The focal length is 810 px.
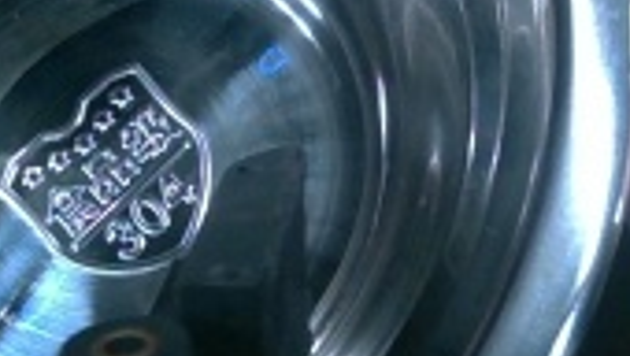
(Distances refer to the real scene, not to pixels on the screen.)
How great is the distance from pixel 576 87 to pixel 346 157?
36 millimetres

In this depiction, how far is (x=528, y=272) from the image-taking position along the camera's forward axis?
0.07 meters

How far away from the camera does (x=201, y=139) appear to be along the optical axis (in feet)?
0.36

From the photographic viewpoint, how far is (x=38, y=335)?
0.10 metres

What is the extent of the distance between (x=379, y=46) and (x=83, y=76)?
4.4 cm

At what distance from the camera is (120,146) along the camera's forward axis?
0.11 metres

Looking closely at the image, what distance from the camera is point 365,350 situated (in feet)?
0.30

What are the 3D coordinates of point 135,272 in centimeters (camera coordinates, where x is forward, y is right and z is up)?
(10.5, -2.3, -1.2)

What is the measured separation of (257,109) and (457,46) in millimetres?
33

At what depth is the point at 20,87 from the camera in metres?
0.12

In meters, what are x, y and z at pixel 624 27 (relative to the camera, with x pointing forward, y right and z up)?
(0.073, 0.029, 0.014)

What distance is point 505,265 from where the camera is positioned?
70mm

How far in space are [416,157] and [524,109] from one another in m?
0.02

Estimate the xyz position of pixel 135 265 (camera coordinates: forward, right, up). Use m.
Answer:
(0.105, -0.023, -0.011)

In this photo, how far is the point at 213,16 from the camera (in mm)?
113

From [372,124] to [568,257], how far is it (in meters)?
0.04

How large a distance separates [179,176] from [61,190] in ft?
0.05

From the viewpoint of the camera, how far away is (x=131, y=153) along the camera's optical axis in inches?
4.33
